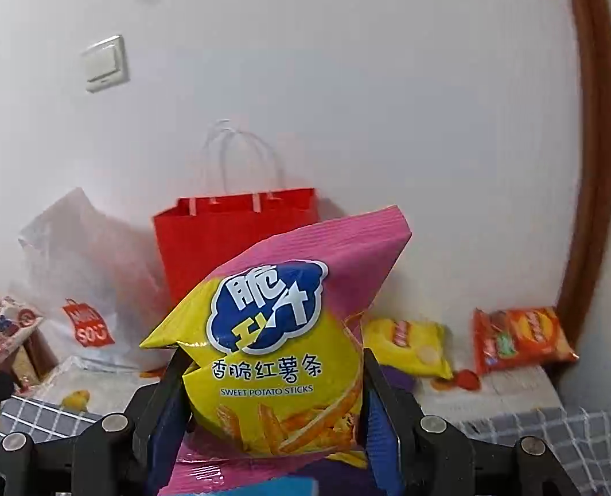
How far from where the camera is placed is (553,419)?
365 millimetres

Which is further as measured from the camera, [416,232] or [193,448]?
[416,232]

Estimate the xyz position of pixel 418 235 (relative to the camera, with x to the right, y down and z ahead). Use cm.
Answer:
(17.9, -2.0, 53.9)

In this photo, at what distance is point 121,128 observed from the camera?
20.05 inches

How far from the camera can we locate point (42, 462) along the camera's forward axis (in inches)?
2.11

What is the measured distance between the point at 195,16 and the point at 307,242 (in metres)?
0.497

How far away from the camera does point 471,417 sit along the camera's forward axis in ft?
1.344

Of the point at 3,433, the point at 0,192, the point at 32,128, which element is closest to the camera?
the point at 3,433

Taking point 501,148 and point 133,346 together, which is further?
point 133,346

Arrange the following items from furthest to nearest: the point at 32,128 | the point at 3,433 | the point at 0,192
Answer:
the point at 0,192 > the point at 32,128 > the point at 3,433

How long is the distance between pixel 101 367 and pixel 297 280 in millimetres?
610

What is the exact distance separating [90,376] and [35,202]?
0.384m

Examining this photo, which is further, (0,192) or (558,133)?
(0,192)

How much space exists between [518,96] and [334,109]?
0.290 metres

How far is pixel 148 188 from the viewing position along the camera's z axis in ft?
1.801

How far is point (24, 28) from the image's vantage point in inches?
17.12

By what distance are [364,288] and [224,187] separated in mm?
464

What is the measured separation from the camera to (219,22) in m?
0.433

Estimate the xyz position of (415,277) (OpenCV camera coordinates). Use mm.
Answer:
(184, 48, 568)

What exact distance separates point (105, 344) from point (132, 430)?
535 mm

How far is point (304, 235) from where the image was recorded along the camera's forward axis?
0.115 m

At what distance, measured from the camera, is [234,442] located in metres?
0.089

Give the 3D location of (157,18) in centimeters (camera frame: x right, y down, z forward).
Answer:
(-22.0, -36.5, 43.2)
